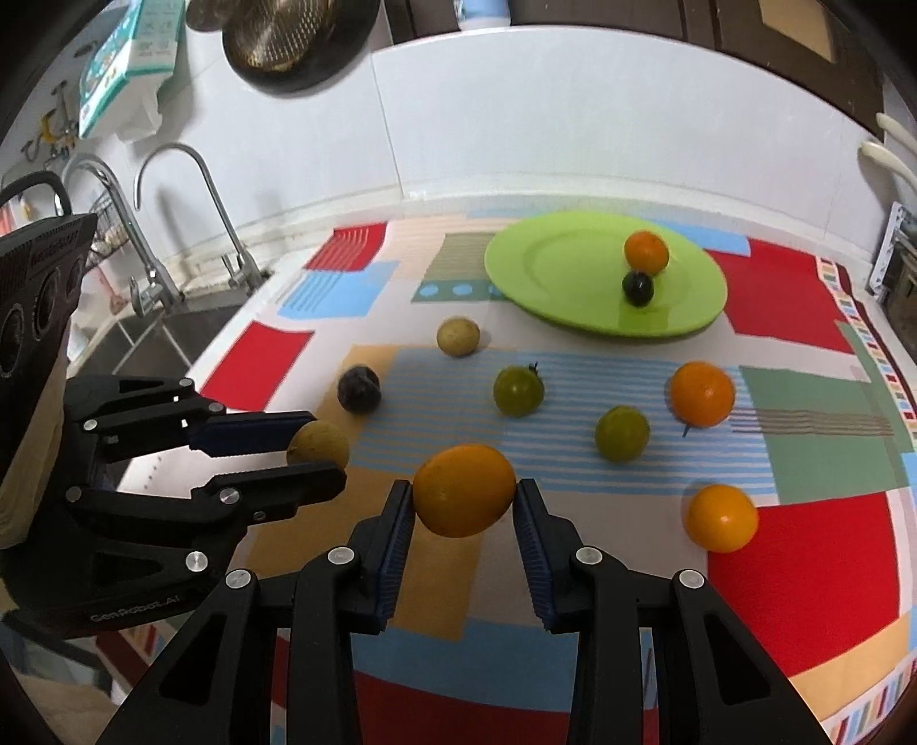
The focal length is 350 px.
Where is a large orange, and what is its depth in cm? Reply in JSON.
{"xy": [463, 490], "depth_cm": 10.3}
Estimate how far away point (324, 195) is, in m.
0.404
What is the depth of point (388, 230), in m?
0.396
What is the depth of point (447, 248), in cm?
35.8
